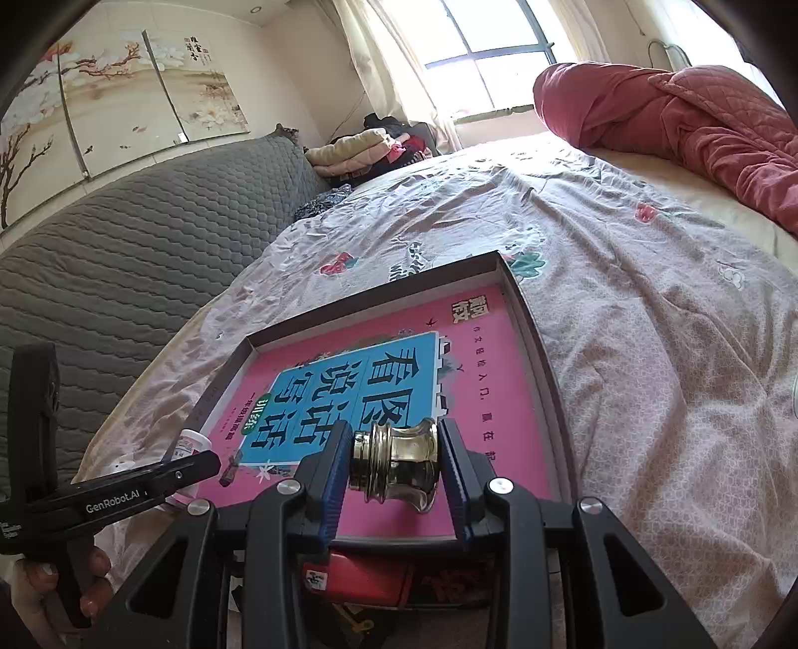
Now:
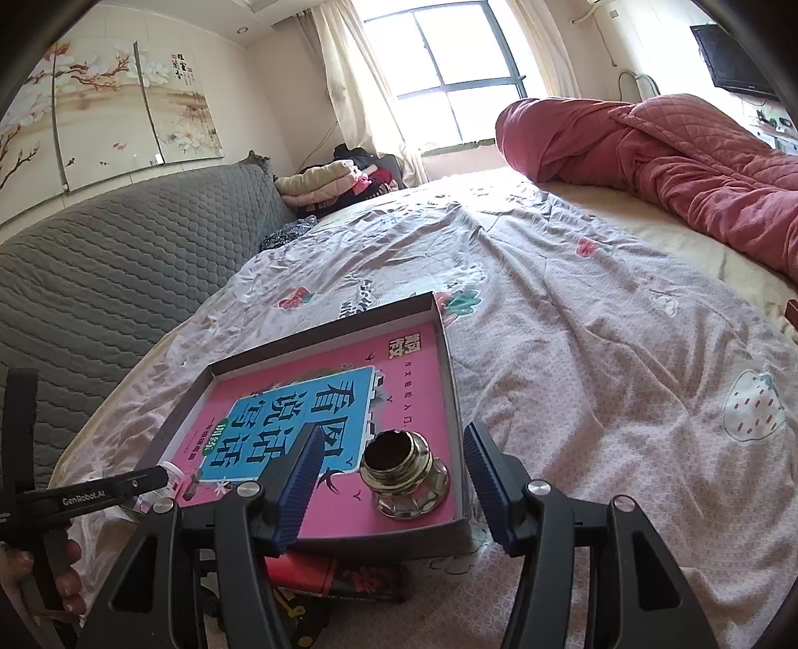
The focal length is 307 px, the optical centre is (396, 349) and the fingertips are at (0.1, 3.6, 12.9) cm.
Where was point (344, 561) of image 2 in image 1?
[423, 565]
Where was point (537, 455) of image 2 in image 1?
[632, 433]
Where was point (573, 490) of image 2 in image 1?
[669, 474]
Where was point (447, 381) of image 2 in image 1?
[524, 347]
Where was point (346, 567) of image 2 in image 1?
[425, 573]
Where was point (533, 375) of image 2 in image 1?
[616, 343]
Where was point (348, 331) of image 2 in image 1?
[402, 294]
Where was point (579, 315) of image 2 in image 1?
[652, 281]
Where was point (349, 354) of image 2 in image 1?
[406, 319]
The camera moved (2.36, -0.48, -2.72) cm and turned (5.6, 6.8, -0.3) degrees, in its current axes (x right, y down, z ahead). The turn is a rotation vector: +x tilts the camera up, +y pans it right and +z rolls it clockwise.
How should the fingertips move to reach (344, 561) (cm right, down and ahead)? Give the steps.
In image 1: (423, 565)
Lens distortion: too large to triangulate
Depth ≈ 12.0 cm
Right of the camera ≈ -2.5 cm
Down from the camera ≈ 10.1 cm
Offset = (right, down, depth) - fingertips = (-2.5, 10.1, 12.0) - (0.1, 3.6, 12.9) = (-2.6, 6.5, -0.9) cm
Between the fingers? no
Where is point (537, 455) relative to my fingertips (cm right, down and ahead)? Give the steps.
In image 1: (632, 433)
Lens distortion: too large to triangulate
Depth ≈ 14.7 cm
Right of the camera ≈ 7.7 cm
Down from the camera ≈ 5.7 cm
Offset = (right, down, depth) - fingertips = (7.7, 5.7, 14.7) - (0.1, 3.6, 12.9) = (7.6, 2.1, 1.8) cm
Between the fingers? no
